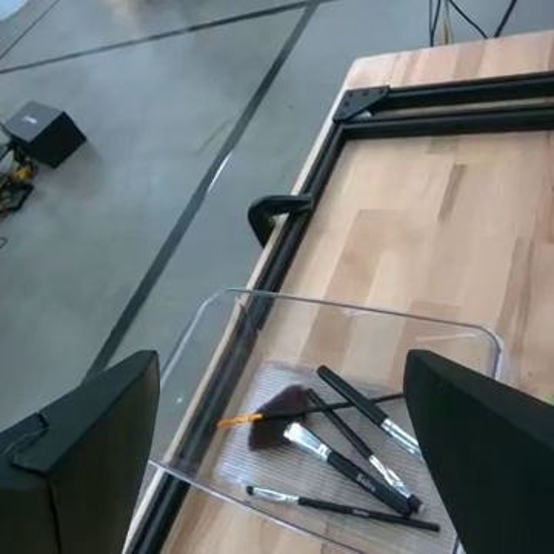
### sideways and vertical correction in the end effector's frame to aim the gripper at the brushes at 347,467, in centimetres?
Right: 7 cm / down: 21 cm.

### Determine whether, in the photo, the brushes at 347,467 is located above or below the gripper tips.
Below.

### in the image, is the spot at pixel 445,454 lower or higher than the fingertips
Lower.

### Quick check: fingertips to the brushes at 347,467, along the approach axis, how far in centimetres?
22 cm.

